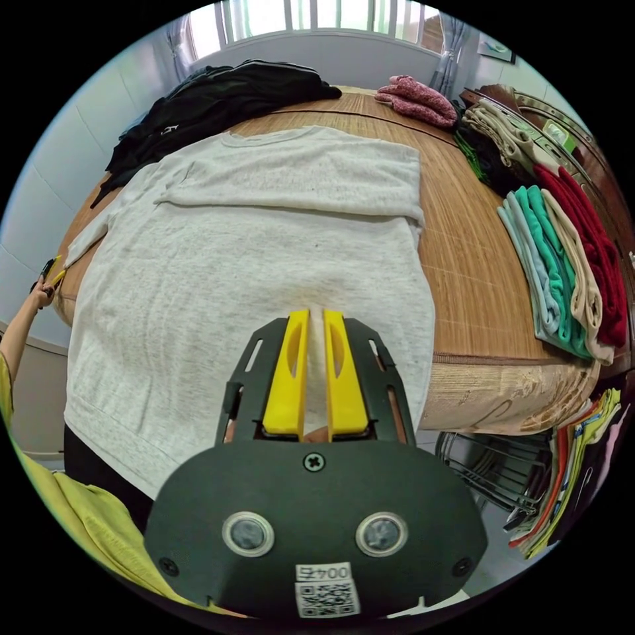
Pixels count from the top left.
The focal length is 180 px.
- If I'm looking through this camera, how far away is pixel (289,438)?
- 6.0 centimetres.
- Estimate, in the real 3D scene, the distance from pixel (338,177) to pixel (430,263).
- That's roughly 19.3 centimetres.
- how far away is pixel (430,263) from the camera in this shot
- Around 21.1 centimetres.
- Depth to pixel (242,168), please.
- That's 24.5 centimetres.
- What's the camera's distance to pixel (358,217)?
- Around 21.9 centimetres.
- Pixel (369,201) — depth?
- I'd estimate 20.7 centimetres.
- From the camera, how far is pixel (338,177)?
- Depth: 23.7 centimetres.
